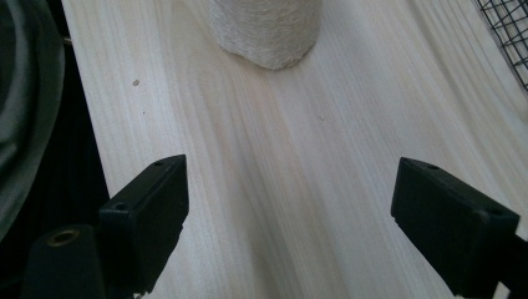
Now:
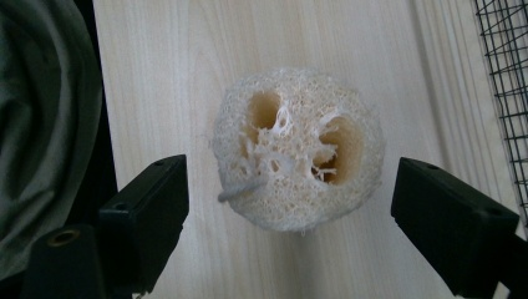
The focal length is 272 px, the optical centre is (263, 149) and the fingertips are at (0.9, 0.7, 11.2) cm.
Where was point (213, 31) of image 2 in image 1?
out of view
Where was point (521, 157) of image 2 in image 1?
out of view
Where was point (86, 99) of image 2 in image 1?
[47, 58]
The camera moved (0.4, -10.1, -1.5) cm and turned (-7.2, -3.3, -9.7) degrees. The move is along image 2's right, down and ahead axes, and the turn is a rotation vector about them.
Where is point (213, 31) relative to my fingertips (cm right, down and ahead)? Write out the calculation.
Match in image 1: out of view, so can't triangulate
Estimated depth ≈ 18.1 cm
Right of the camera = (x - centre x) · depth / focal length = (213 - 263) · 18.1 / 272 = -3.3 cm
Down from the camera = (y - centre y) · depth / focal length = (31 - 149) · 18.1 / 272 = -7.9 cm
Offset = (right, down, depth) - fingertips = (-3.3, -7.9, 18.1) - (0.9, 0.7, 11.2) = (-4.2, -8.6, 6.9) cm
Is that point where the fingertips would close? no
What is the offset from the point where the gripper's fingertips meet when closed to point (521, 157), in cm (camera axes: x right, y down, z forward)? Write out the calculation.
Match in image 1: out of view, so can't triangulate
Estimated depth ≈ 16.4 cm
Right of the camera = (x - centre x) · depth / focal length = (521 - 263) · 16.4 / 272 = 15.6 cm
Down from the camera = (y - centre y) · depth / focal length = (157 - 149) · 16.4 / 272 = 0.5 cm
Offset = (right, down, depth) - fingertips = (15.6, 0.5, 16.4) - (0.9, 0.7, 11.2) = (14.7, -0.2, 5.2) cm
Is that point where the fingertips would close? no
